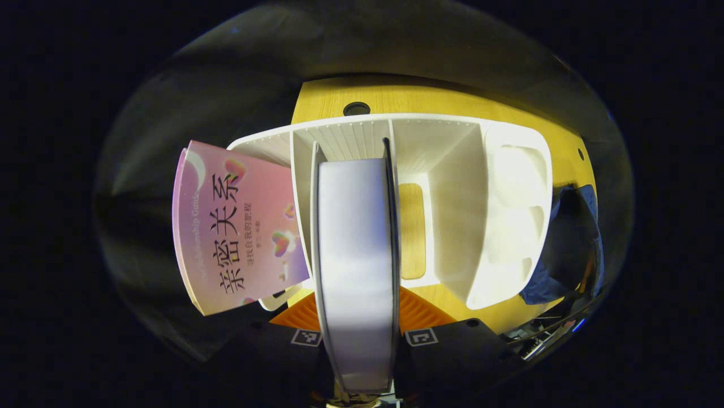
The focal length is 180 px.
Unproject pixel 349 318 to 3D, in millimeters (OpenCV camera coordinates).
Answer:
(-6, 63, 74)

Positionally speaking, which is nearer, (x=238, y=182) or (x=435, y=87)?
(x=238, y=182)

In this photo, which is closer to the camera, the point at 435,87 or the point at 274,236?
the point at 274,236

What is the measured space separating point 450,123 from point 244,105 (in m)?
0.403

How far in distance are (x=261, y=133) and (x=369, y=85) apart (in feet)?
1.148

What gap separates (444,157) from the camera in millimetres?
221

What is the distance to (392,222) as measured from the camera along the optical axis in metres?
0.087

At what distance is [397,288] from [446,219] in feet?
0.658

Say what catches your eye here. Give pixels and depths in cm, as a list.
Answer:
- thick book [355, 255]: 8.4 cm
- white bookshelf [452, 187]: 21.4 cm
- pink book [237, 226]: 12.4 cm

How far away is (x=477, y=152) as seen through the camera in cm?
14.2

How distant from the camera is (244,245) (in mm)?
129

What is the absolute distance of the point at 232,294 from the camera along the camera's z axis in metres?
0.106

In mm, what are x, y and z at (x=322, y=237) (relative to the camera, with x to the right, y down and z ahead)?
(-19, 17, 86)

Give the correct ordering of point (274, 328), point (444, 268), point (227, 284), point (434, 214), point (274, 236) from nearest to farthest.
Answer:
point (274, 328) → point (227, 284) → point (274, 236) → point (444, 268) → point (434, 214)

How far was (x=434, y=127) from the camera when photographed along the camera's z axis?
0.472 ft

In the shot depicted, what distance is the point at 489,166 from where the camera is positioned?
13.4cm

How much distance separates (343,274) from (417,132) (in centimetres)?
15.2

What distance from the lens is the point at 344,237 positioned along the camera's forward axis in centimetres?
8.6
